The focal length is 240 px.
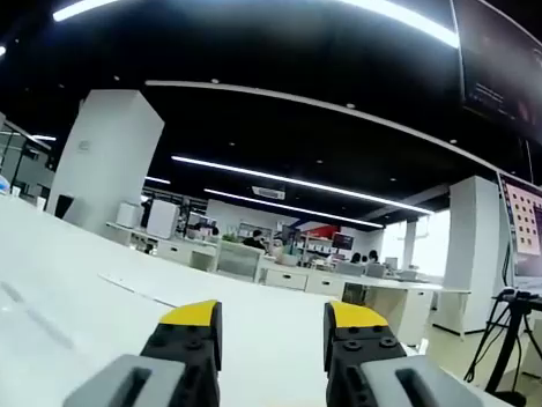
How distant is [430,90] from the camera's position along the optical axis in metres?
2.01

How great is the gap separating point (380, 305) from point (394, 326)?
1.538 ft

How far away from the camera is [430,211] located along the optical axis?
15.159 feet

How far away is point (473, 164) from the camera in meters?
2.99

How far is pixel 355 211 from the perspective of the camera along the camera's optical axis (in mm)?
4835

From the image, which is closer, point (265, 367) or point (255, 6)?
point (265, 367)

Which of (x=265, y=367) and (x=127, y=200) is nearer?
(x=265, y=367)

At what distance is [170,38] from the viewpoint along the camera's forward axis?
6.602ft

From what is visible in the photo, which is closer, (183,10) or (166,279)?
(166,279)

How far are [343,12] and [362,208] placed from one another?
4.00 meters

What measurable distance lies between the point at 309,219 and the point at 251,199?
4.026 ft

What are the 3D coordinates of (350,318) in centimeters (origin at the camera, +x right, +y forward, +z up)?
(3.2, 8.7, -4.7)

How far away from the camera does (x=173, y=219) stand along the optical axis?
259.3 cm

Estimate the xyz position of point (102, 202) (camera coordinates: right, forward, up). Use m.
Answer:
(-2.218, 2.640, -0.004)

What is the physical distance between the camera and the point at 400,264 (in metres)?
4.66

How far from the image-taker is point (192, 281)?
78.2cm

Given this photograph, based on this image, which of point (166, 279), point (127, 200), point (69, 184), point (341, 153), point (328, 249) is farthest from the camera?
point (328, 249)

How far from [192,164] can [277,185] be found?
1.87 meters

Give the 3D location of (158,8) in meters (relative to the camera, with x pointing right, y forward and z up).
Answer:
(-1.099, 1.602, 1.889)

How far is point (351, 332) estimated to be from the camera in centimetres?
7.9

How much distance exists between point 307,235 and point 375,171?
180.6 centimetres

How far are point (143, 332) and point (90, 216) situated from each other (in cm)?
308.0

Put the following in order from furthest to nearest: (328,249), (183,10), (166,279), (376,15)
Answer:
(328,249) > (183,10) > (376,15) > (166,279)
